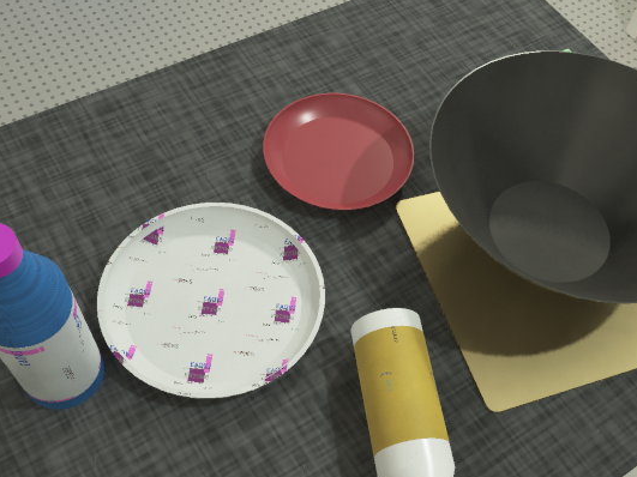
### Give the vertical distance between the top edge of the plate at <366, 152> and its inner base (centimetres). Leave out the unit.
1.4

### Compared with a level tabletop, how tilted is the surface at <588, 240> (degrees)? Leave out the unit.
0

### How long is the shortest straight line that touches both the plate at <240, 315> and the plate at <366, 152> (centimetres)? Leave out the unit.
3.0

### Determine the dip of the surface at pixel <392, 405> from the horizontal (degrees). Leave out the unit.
27

